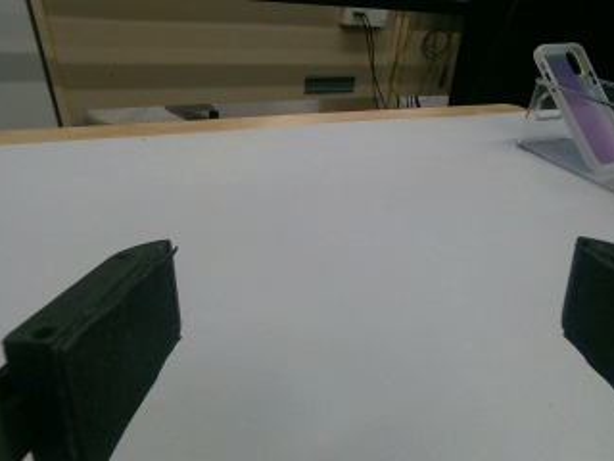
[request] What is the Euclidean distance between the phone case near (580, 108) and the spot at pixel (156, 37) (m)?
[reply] Roughly 1.238 m.
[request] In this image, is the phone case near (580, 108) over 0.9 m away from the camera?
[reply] No.
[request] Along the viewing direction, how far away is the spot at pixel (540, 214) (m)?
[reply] Roughly 0.326 m.
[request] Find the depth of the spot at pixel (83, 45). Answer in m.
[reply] Roughly 1.218 m.
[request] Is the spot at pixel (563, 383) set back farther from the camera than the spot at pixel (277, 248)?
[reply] No.
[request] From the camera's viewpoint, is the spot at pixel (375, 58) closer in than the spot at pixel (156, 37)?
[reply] No.
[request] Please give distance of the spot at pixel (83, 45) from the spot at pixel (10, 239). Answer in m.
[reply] Roughly 1.201 m.
